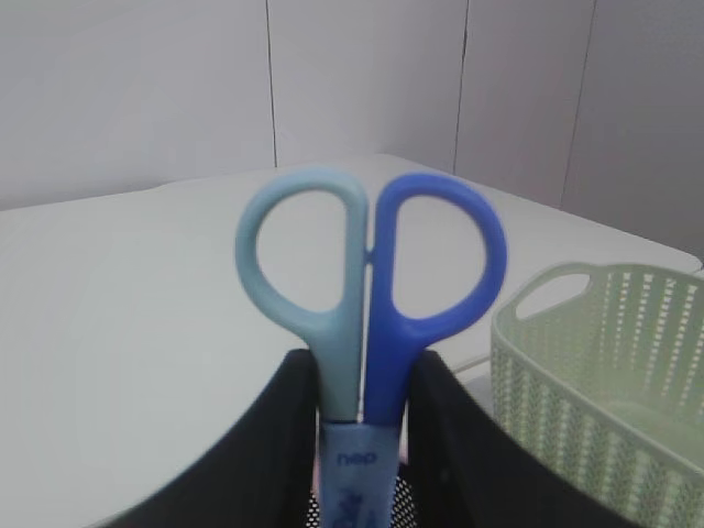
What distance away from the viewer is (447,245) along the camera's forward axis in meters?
0.58

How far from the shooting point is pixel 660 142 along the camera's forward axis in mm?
1046

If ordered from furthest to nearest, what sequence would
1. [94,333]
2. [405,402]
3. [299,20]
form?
[299,20] → [94,333] → [405,402]

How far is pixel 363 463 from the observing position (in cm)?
12.0

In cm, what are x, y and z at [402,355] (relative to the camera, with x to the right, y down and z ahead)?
(1.0, 2.3, 11.3)

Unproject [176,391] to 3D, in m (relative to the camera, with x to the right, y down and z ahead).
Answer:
(-0.117, 0.095, 0.361)

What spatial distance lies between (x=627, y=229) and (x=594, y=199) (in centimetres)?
9.6

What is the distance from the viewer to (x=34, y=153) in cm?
72.2

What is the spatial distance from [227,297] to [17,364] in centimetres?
16.1

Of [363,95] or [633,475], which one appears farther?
[363,95]

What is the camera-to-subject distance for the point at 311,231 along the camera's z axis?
624mm

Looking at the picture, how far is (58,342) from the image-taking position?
0.41 metres

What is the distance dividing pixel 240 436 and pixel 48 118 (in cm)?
76.6

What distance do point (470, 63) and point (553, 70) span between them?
0.22 metres

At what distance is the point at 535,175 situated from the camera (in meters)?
1.21

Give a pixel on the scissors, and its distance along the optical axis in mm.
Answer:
(386, 330), 112 mm

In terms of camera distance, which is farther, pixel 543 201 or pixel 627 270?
pixel 543 201

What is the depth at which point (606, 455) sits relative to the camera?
211 millimetres
